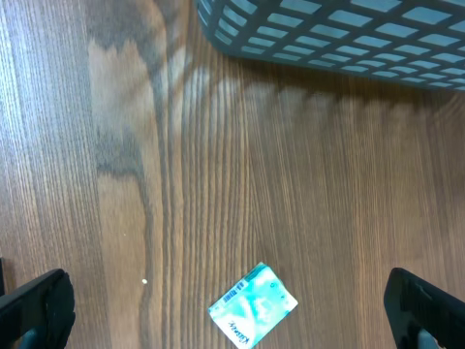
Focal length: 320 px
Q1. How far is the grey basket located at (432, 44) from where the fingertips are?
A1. The gap is 23.2 cm.

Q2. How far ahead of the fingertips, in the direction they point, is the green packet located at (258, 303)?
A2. The green packet located at (258, 303) is 15.0 cm ahead.

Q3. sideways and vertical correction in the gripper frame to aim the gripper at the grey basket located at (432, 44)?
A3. To center the grey basket located at (432, 44) on the tool axis, the gripper moves 14.5 cm to the right and 5.8 cm up.

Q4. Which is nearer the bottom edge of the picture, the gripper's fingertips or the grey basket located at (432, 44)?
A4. The gripper's fingertips are closer to the bottom edge than the grey basket located at (432, 44).

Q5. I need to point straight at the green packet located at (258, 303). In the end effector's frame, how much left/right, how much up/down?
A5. In the gripper's frame, pointing the fingers straight at the green packet located at (258, 303) calls for a shift of 2.9 cm to the right and 17.6 cm down.

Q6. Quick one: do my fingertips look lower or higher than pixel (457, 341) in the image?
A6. The fingertips are higher in the image.

